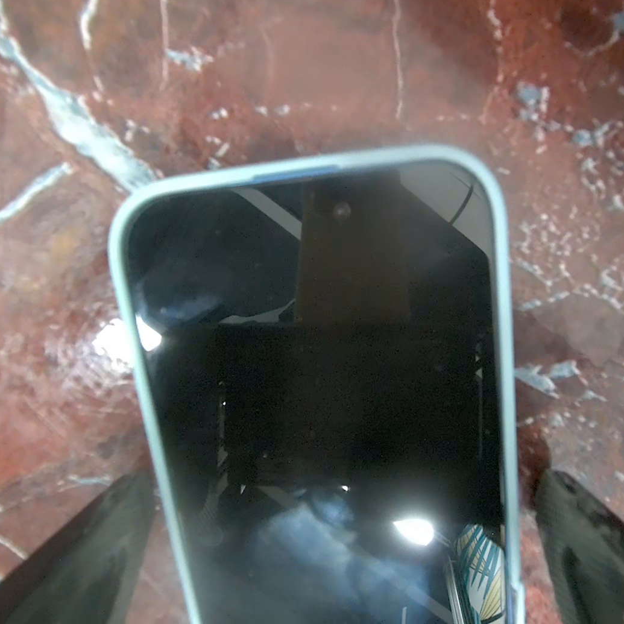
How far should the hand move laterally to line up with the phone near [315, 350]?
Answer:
0.6 cm left.
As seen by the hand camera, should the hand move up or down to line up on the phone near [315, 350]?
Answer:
Up.
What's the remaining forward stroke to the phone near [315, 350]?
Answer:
0.8 cm.
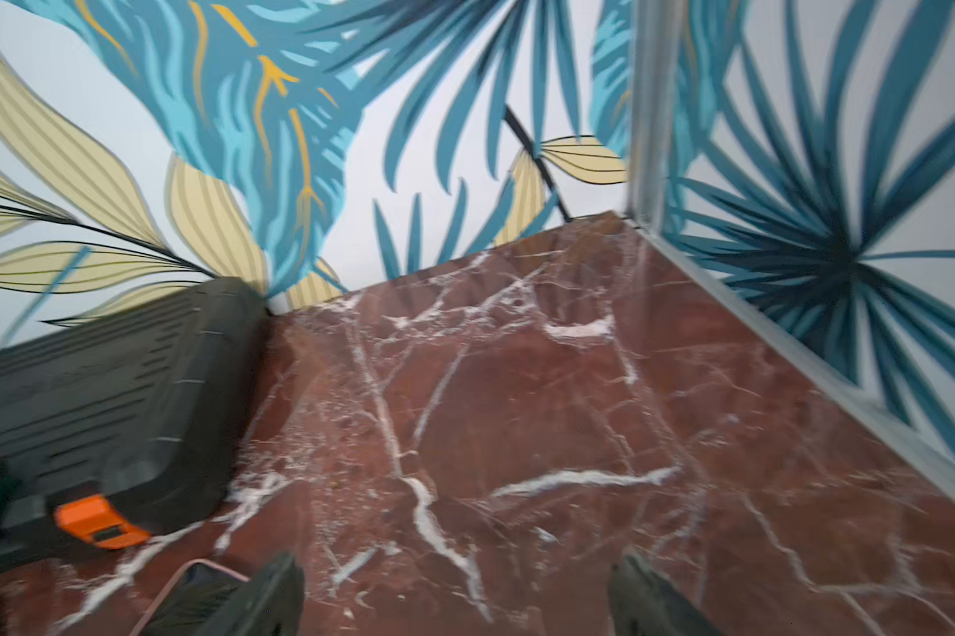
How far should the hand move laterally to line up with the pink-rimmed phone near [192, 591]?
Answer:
19.2 cm left.
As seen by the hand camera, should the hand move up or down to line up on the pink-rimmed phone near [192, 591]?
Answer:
Down.
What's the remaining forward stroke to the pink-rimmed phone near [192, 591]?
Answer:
11.9 cm.
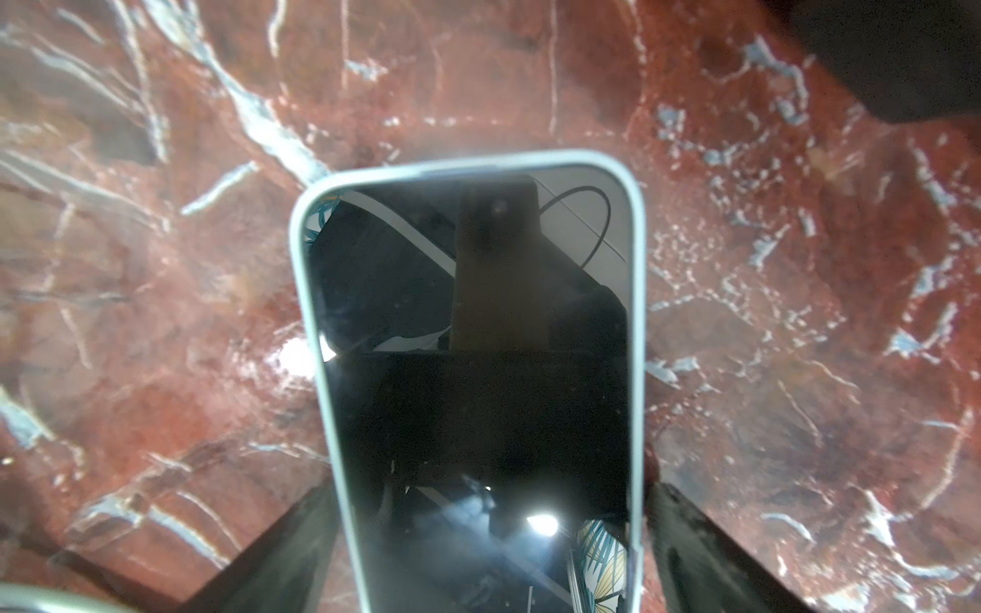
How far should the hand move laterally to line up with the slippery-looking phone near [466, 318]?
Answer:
0.6 cm left.
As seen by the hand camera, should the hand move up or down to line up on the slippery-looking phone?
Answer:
Up.
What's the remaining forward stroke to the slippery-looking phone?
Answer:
1.3 cm.
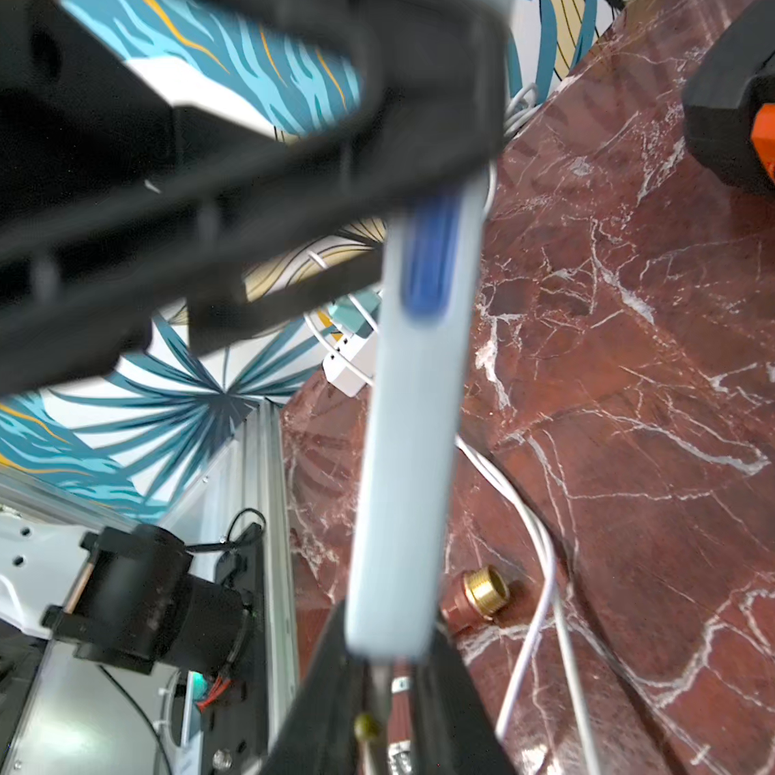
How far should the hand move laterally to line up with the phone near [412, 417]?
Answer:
0.3 cm right.
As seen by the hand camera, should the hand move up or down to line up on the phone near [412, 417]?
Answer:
Up.
